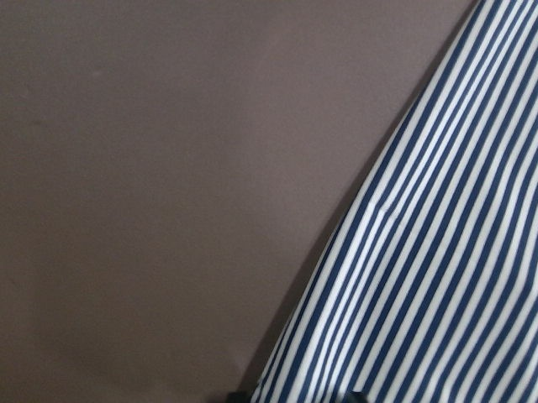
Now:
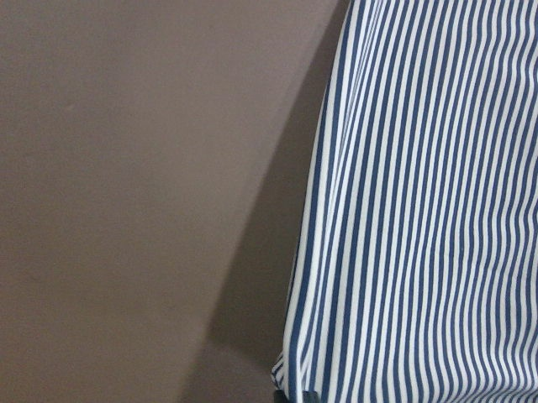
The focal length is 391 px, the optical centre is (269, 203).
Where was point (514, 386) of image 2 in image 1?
out of view
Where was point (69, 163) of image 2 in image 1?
[85, 141]
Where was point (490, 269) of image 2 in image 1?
out of view
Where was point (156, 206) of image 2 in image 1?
[183, 216]
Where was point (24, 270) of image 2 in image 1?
[5, 267]
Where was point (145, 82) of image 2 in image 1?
[197, 55]
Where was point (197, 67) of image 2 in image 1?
[266, 46]
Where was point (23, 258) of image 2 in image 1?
[6, 251]
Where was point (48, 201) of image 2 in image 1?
[51, 184]
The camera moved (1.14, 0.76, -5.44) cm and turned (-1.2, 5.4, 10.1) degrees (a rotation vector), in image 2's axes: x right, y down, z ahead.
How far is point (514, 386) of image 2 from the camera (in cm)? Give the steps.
Same point in image 1: out of view, so can't triangulate
Depth by eye ≈ 22.7 cm
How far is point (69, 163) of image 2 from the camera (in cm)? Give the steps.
Same point in image 1: (85, 141)
Lens distortion: small
With the camera's turn undone = (85, 141) rotated by (1.2, -5.4, -10.1) degrees = (28, 168)
Parallax in x = 28 - 69 = -41 px
Pixels from centre = 28 - 269 = -241 px
Depth = (focal length · move right - pixels from centre · move ahead) / parallax = (391 · 1.14 - (-241) · (-5.44)) / (-41) = (445.74 - 1311.04) / (-41) = -865.3 / (-41) = 21.1 cm
